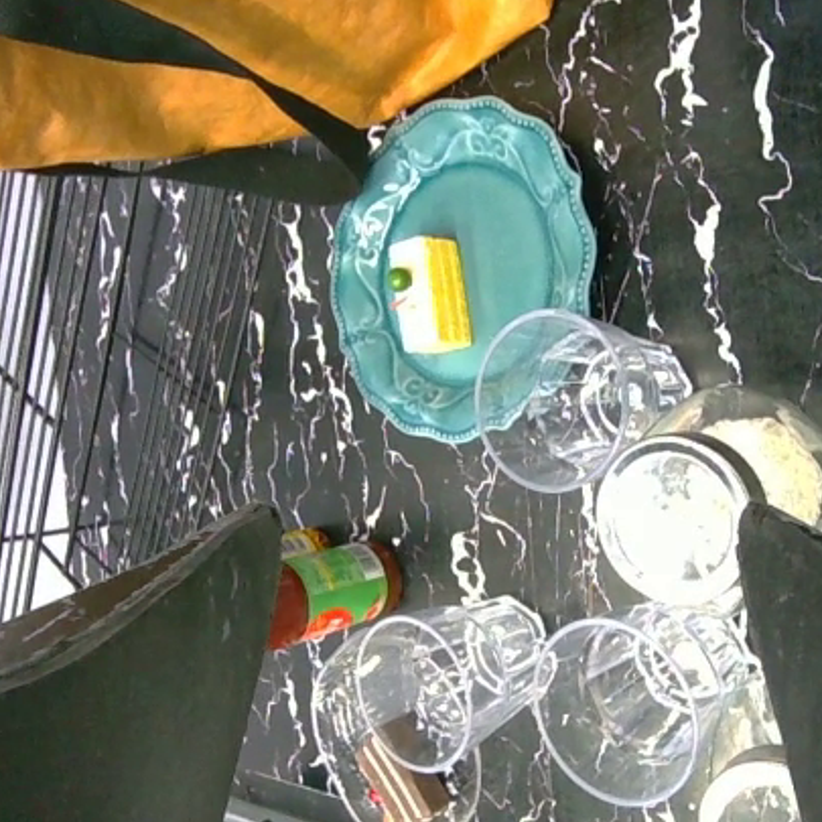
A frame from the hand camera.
Q: If the bag at (29, 45) is the target, which direction of camera turn would correct the aim, right or left?
A: left
Q: To spot the bag at (29, 45) near the end of an edge-to-edge sweep of the photo, should the sweep begin at the right or left edge?
A: right
